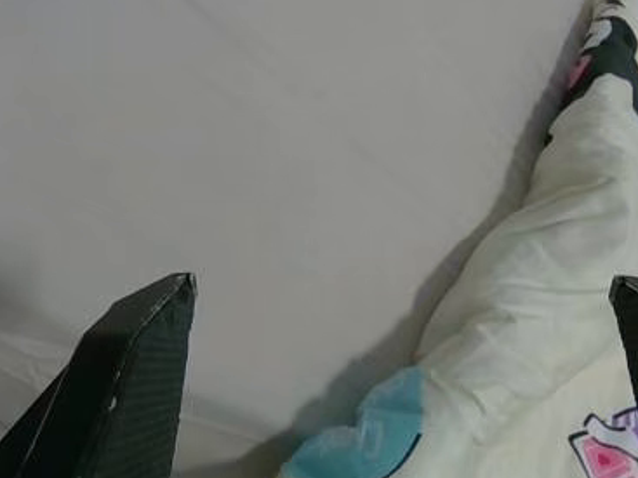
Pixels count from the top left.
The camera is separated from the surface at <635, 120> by 0.557 m.
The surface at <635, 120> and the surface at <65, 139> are 0.456 m apart.
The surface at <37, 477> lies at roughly 0.072 m from the camera.
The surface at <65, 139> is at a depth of 0.327 m.
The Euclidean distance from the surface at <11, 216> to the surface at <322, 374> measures 0.175 m.
